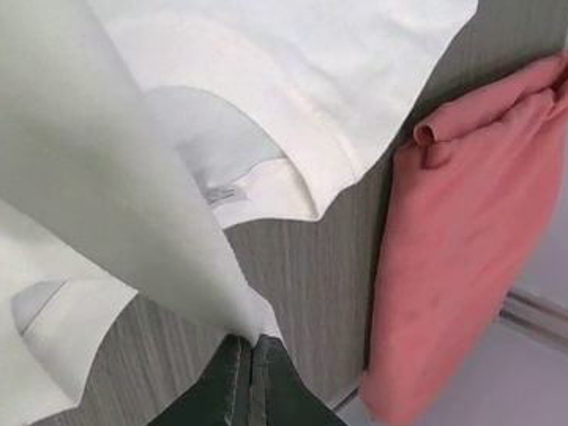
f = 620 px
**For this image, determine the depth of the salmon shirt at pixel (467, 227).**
407 mm

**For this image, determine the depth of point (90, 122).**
163 mm

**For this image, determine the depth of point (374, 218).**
374 mm

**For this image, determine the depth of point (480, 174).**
375 mm

